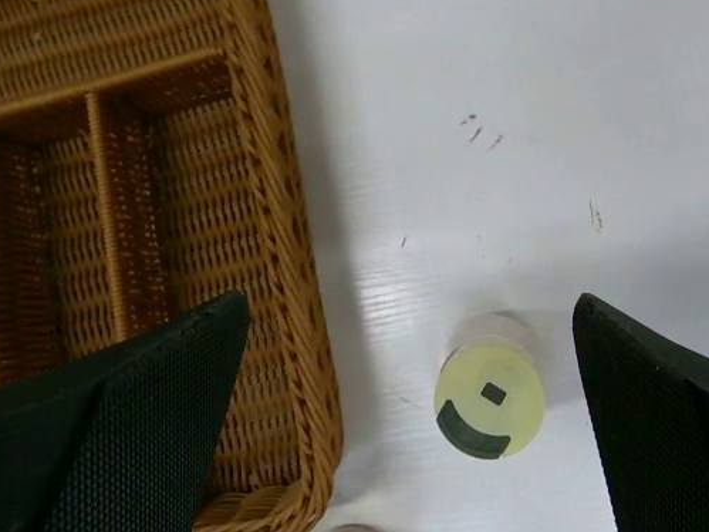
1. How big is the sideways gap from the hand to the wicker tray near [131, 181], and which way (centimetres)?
17.9 centimetres to the left
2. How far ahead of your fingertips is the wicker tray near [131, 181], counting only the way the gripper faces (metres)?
0.161 metres
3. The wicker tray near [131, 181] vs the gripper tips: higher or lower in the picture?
higher
